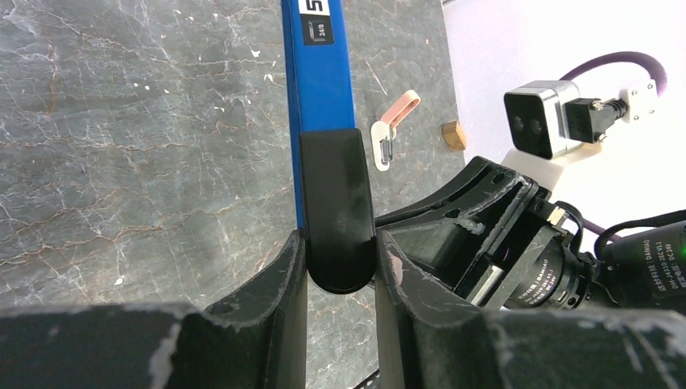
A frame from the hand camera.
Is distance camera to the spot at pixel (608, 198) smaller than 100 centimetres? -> yes
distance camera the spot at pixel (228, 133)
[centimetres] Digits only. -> 29.5
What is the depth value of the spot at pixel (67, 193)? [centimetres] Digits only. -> 20.0
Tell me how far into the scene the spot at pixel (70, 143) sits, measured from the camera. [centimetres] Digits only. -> 20.4
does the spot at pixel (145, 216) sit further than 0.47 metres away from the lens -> no
